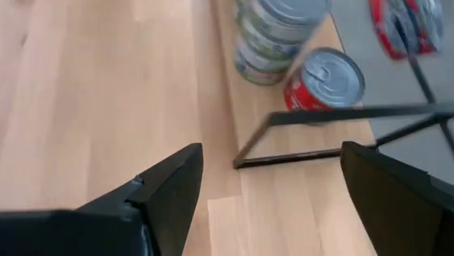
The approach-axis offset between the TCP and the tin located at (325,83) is twenty-two centimetres.
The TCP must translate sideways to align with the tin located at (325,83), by nine centimetres right.
